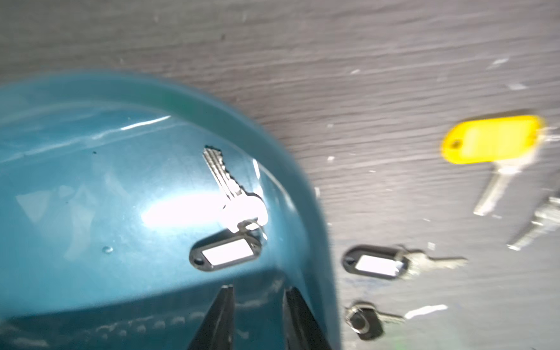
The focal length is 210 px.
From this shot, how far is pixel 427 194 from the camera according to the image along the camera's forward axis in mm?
137

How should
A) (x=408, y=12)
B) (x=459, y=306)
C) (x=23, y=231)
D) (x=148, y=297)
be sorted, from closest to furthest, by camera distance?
(x=408, y=12) → (x=23, y=231) → (x=148, y=297) → (x=459, y=306)

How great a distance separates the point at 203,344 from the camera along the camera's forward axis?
6.5 centimetres

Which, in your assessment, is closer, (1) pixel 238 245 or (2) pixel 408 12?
(2) pixel 408 12

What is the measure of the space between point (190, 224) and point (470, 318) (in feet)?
0.822

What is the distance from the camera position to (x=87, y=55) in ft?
0.284

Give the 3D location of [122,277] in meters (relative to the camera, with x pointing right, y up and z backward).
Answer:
(-0.107, -0.065, -0.139)

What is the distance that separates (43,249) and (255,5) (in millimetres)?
176

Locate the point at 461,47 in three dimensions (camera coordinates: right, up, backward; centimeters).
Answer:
(8.1, 5.4, -10.2)

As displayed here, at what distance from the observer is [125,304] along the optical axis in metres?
0.149

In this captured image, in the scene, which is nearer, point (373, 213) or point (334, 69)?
point (334, 69)

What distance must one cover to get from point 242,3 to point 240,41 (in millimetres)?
13

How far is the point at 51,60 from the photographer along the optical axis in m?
0.086

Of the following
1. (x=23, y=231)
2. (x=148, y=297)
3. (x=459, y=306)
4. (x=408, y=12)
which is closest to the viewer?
(x=408, y=12)

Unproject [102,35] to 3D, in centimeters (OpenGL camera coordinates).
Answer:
(-7.4, 5.4, -8.4)

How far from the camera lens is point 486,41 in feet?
0.337

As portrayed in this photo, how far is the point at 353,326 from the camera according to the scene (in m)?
0.185

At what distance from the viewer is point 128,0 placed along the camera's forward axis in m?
0.081

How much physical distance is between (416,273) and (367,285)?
0.118 ft

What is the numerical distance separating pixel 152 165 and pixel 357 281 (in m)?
0.159

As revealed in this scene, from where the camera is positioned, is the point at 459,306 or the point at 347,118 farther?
the point at 459,306

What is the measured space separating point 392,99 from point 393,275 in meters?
0.118

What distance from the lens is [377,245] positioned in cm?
15.2
